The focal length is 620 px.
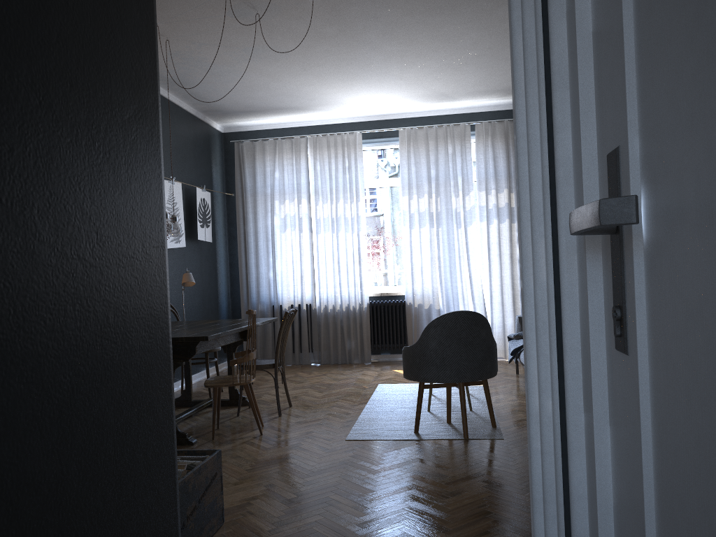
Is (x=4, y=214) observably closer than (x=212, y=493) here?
Yes

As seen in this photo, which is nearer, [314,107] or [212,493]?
[212,493]

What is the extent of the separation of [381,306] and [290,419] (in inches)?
117

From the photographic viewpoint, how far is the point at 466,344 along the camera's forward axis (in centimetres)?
389

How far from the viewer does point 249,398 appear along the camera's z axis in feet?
13.9

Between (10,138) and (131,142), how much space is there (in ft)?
1.80

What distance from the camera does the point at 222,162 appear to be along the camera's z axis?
7800mm

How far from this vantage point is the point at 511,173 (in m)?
7.15

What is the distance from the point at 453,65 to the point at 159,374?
4750 millimetres

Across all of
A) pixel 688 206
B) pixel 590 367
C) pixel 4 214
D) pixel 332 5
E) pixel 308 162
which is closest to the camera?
pixel 688 206

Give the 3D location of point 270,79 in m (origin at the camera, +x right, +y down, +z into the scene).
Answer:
(-0.85, -1.93, 6.01)

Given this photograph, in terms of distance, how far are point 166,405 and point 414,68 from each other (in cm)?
468

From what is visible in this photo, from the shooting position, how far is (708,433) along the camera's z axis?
1.50ft

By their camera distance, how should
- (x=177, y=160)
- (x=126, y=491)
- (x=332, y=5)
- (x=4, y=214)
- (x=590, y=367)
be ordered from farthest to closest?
(x=177, y=160), (x=332, y=5), (x=126, y=491), (x=4, y=214), (x=590, y=367)

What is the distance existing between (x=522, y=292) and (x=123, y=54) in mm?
1559

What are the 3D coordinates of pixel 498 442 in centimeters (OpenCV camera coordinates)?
(86, 100, 379)

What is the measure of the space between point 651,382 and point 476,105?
23.5ft

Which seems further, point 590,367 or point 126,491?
point 126,491

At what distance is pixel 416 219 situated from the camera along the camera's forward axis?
7.35 metres

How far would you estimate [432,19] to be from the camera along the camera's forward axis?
187 inches

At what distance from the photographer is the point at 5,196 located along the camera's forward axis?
4.39ft

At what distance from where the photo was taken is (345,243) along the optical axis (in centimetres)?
748

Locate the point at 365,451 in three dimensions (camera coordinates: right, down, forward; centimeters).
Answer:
(4, 104, 373)
